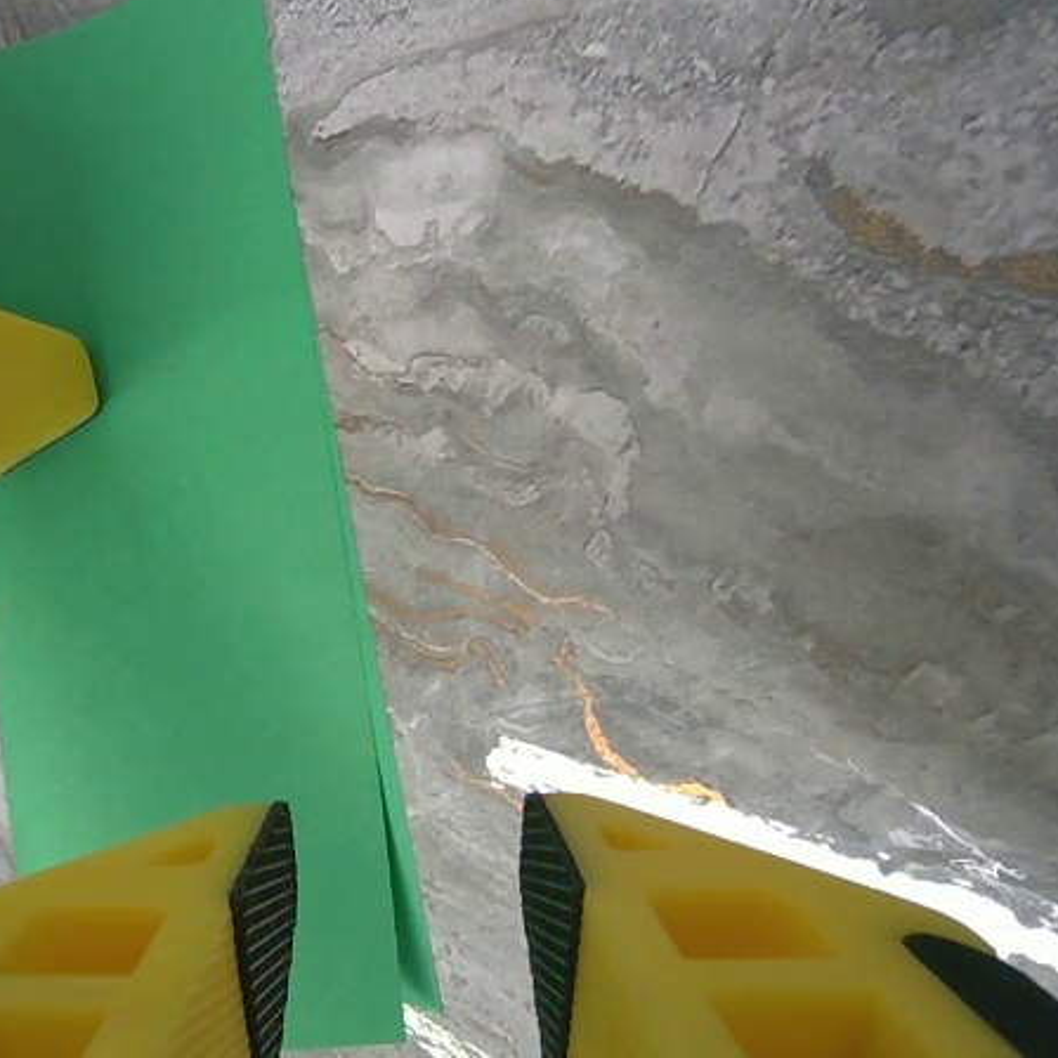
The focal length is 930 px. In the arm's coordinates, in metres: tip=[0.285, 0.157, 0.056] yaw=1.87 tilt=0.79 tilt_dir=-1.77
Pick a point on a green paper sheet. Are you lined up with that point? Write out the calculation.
Green paper sheet: pixel (187, 669)
Where the gripper would land if lowered vertically: (623, 722)
Error right in the image: about -0.087 m
Error up in the image: about -0.006 m (measured parallel to the ground, though from here the point appears above the landing spot)
Image right, in the arm's axes = (cos(yaw), sin(yaw)) = (cos(1.87), sin(1.87)) = (-0.295, 0.956)
Image up, in the arm's axes = (-sin(yaw), cos(yaw)) = (-0.956, -0.295)
Move = error right * image right + error up * image up = -0.087 * (-0.295, 0.956) + (-0.006) * (-0.956, -0.295) = (0.031, -0.081) m
Target = tip + move = (0.285, 0.157) + (0.031, -0.081) = (0.316, 0.076) m
Length of the move = sqrt(0.031^2 + (-0.081)^2) = 0.087 m
Lined up (within 0.02 m)? 0.087 >= 0.02, so no
